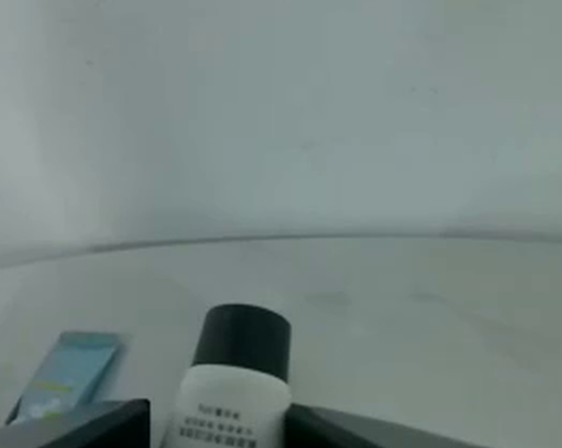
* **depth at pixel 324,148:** 14.7 cm
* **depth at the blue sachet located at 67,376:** 10.4 cm
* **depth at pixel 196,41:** 12.5 cm
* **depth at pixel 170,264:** 16.1 cm
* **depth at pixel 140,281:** 15.4 cm
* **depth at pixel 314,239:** 16.4 cm
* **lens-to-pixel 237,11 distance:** 11.7 cm
